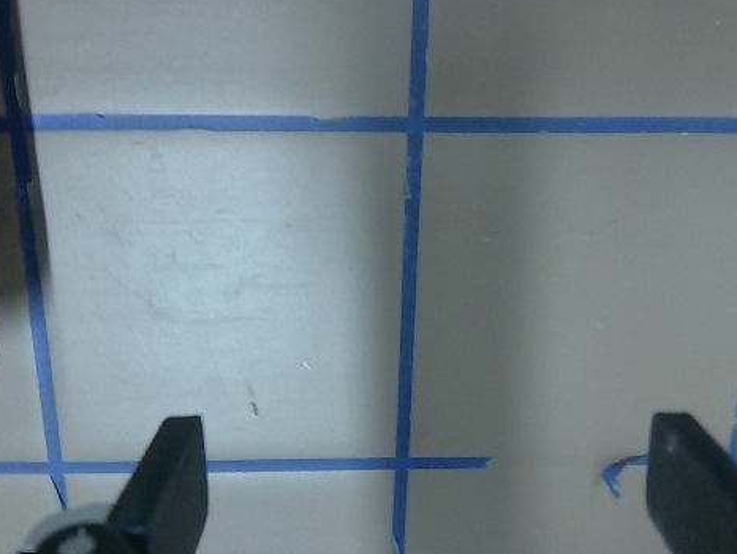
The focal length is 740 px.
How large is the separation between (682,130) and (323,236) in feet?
0.753

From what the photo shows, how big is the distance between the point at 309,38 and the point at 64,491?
1.132 feet

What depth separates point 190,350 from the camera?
0.482m

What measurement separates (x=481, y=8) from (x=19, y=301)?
33.5cm

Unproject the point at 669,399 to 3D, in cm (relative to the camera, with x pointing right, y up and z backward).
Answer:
(20.6, -8.4, -50.7)

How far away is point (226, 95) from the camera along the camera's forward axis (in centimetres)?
43.2

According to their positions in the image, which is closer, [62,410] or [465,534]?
[62,410]

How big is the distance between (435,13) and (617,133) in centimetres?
13.3

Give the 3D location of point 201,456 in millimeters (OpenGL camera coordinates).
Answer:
(-32, -35, -144)

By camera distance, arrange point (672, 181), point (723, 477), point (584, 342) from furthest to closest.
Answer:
point (584, 342) > point (672, 181) > point (723, 477)

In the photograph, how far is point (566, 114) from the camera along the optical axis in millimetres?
443

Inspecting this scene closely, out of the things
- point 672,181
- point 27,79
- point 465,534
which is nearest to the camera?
point 27,79

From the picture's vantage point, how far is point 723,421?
51.4cm

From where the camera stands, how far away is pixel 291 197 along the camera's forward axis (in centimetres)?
45.3

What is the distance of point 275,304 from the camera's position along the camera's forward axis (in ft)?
1.558

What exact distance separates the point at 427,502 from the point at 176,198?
27.1 centimetres

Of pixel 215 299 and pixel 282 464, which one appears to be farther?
pixel 282 464

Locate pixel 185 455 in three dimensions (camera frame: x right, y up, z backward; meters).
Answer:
(-0.032, -0.031, -0.130)

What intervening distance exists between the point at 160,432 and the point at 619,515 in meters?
0.477

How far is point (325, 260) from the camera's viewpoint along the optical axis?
46.7cm

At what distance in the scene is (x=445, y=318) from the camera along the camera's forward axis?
48.2 centimetres

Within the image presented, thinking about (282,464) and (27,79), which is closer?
(27,79)

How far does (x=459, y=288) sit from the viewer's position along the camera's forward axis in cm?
47.6
